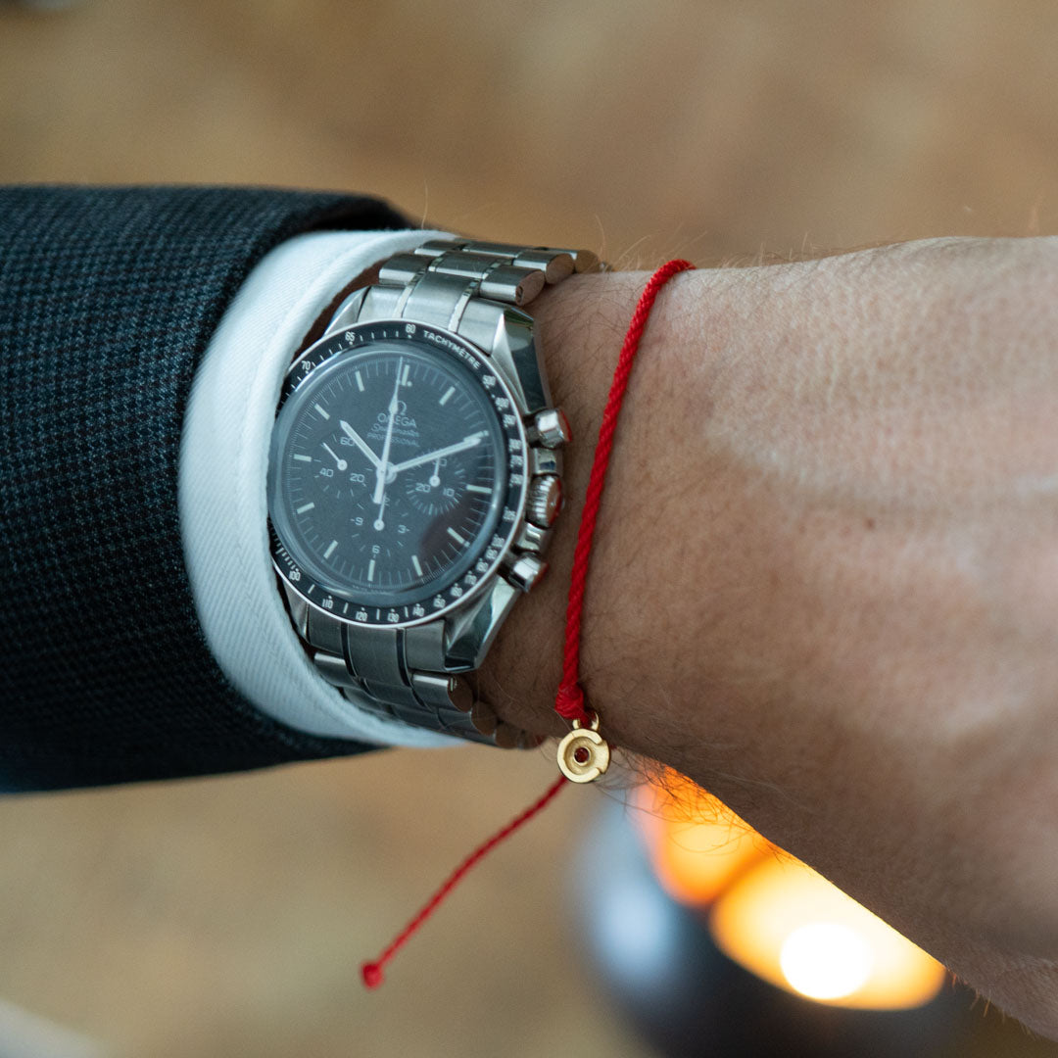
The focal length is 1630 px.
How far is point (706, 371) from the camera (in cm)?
21.0
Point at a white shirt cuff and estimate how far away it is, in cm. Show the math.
Pixel: (241, 485)
Opposite edges: (266, 713), (275, 248)
Span in the image = sqrt((275 - 266)^2 + (713 - 248)^2) = 465 px
True span ≈ 6.4 cm
Distance = focal length * true span / span in the image = 1630 * 6.4 / 465 = 22.4 cm
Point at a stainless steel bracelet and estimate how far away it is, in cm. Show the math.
Pixel: (458, 637)
Opposite edges: (420, 726), (492, 243)
Span in the image = sqrt((492 - 420)^2 + (726 - 243)^2) = 488 px
True span ≈ 6.7 cm
Distance = focal length * true span / span in the image = 1630 * 6.7 / 488 = 22.4 cm
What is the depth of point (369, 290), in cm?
22.7
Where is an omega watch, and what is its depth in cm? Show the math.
Pixel: (420, 480)
Opposite edges: (386, 713), (454, 243)
Span in the image = sqrt((454 - 386)^2 + (713 - 243)^2) = 475 px
True span ≈ 6.5 cm
Distance = focal length * true span / span in the image = 1630 * 6.5 / 475 = 22.3 cm
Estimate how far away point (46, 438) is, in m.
0.22
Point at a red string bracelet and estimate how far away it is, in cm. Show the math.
Pixel: (577, 604)
Opposite edges: (375, 985), (683, 261)
Span in the image = sqrt((683 - 375)^2 + (985 - 261)^2) = 787 px
True span ≈ 10.2 cm
Distance = focal length * true span / span in the image = 1630 * 10.2 / 787 = 21.1 cm
